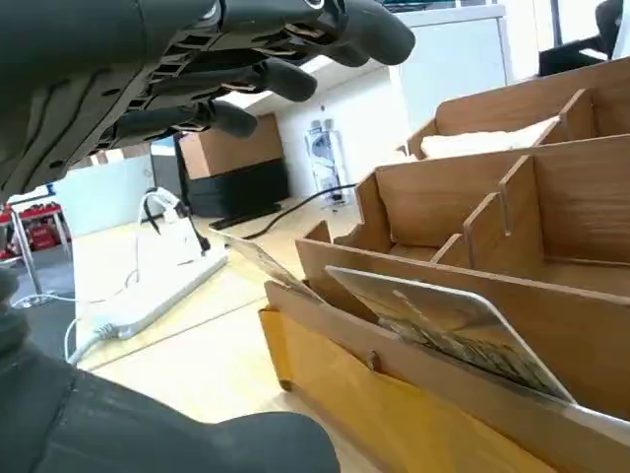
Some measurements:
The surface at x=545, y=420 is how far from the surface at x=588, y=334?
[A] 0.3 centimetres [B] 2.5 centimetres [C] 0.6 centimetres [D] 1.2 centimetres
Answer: B
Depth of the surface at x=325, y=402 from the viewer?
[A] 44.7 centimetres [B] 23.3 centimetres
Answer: B
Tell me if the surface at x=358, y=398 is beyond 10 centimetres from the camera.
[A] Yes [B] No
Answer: A
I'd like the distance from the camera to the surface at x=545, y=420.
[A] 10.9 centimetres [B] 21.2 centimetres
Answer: A
